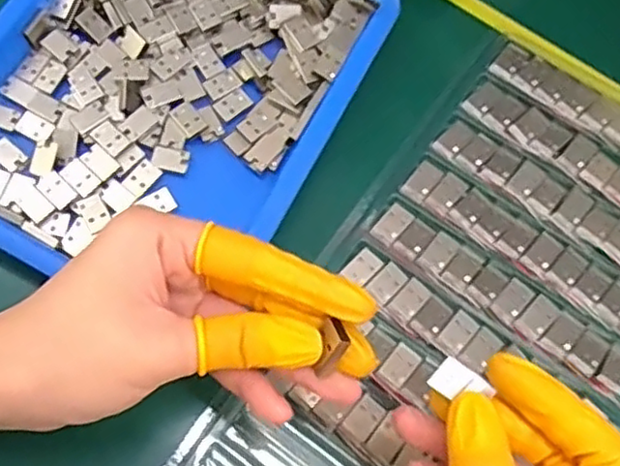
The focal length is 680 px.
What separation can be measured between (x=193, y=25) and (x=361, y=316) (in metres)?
0.195

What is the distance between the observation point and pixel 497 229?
33.6 cm

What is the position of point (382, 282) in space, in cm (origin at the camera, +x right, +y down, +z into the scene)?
(3.1, 2.2, 31.7)

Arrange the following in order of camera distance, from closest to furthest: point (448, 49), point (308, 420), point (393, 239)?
point (308, 420), point (393, 239), point (448, 49)

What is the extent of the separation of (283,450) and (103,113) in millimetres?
178

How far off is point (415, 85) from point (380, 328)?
0.435ft

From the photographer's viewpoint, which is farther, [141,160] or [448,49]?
[448,49]

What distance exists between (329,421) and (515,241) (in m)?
0.122

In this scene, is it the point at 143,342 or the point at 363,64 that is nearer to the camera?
the point at 143,342

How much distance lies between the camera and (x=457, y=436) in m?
0.225

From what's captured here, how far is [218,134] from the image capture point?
331 mm

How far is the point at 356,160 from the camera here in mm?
349

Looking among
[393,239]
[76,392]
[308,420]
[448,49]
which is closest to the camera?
[76,392]

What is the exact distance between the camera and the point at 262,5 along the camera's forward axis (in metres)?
0.354

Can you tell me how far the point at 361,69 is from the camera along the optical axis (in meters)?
0.335

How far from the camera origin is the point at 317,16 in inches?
13.93

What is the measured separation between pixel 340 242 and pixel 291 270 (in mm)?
102

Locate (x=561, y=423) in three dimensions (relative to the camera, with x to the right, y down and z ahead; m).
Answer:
(0.076, 0.059, 0.227)

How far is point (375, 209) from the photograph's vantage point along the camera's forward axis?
0.333 meters

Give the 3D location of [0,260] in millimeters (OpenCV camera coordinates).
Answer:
(-142, 13, 295)

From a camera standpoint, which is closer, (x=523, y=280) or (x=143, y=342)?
(x=143, y=342)

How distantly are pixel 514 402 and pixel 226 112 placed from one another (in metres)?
0.187

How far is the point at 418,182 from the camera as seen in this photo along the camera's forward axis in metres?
0.340
